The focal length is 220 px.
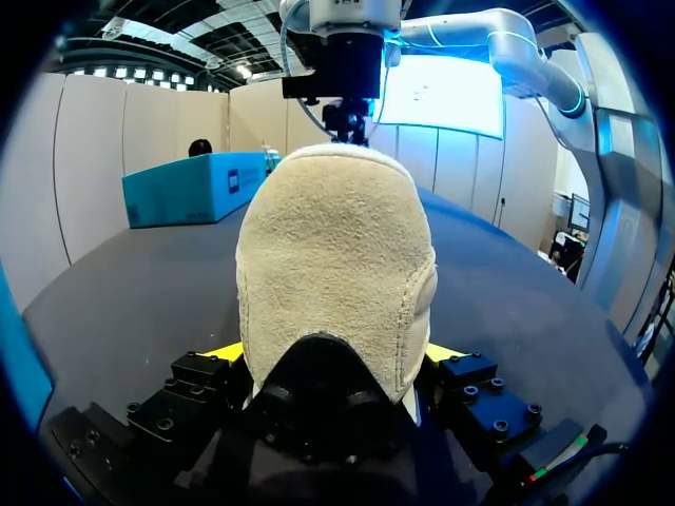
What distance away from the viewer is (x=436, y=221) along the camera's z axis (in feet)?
1.44

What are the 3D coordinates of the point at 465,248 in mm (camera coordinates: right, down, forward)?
(210, -16, 317)

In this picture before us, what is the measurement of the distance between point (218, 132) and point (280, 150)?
951mm

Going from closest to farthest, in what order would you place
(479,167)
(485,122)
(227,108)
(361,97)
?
1. (361,97)
2. (485,122)
3. (479,167)
4. (227,108)

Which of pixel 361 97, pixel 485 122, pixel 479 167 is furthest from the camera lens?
pixel 479 167

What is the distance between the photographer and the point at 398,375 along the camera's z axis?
0.07 m

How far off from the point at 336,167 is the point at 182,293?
0.21m

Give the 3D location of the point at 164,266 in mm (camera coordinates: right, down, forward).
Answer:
(-233, 11, 238)

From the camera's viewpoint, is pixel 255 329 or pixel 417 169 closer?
pixel 255 329

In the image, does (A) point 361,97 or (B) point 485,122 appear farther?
(B) point 485,122

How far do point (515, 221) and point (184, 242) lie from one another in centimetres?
276.2

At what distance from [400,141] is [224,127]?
2214mm

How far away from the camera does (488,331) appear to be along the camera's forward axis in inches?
5.96

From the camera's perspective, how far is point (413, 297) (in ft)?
0.23

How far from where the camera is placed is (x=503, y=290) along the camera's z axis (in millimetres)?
205

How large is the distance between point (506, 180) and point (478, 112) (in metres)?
1.04

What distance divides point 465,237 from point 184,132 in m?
2.82

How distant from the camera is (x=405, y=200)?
70 millimetres

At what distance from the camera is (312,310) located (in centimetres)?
7.0

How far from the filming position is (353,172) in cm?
6.6

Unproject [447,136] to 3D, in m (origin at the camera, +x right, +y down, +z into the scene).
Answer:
(1.075, -1.167, 1.709)

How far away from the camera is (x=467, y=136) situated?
1.62 metres

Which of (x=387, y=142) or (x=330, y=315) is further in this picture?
(x=387, y=142)
